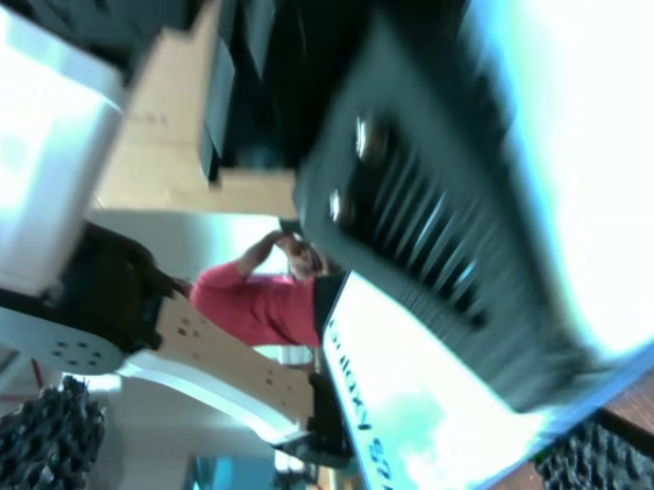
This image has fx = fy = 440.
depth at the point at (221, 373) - 14.9in
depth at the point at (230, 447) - 156.4in
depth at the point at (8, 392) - 149.3in
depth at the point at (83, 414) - 3.4in
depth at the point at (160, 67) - 34.9in
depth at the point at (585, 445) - 3.1in
